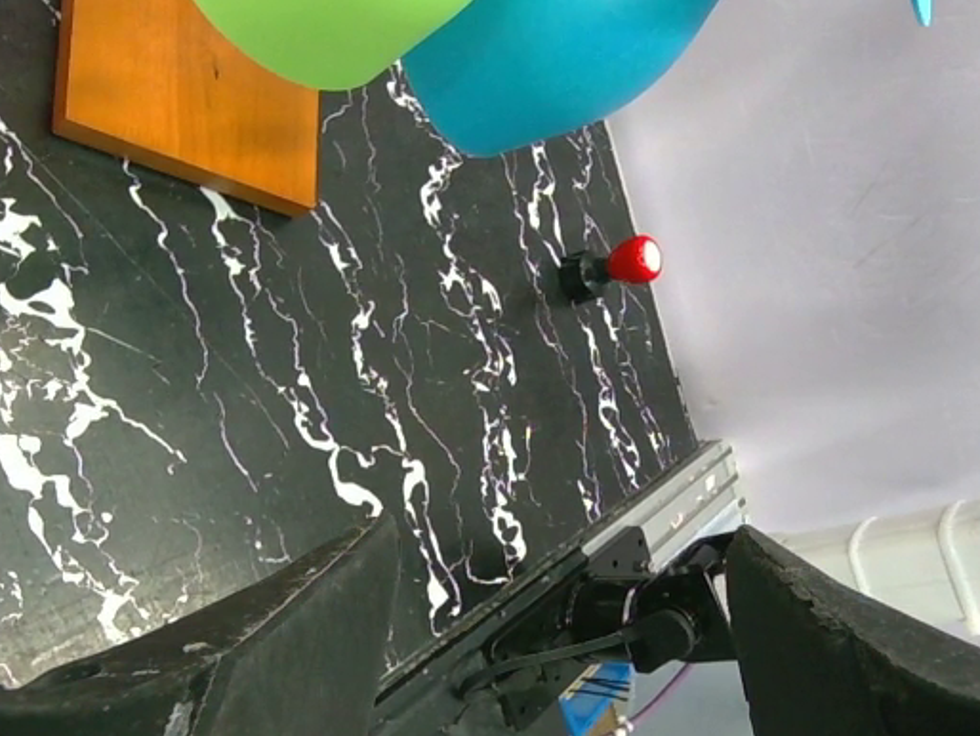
**Question:** How far would my fingertips travel in a straight line to get to the red knob in millimetres?
**Answer:** 448

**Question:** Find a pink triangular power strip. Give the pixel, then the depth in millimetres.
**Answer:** Not in frame.

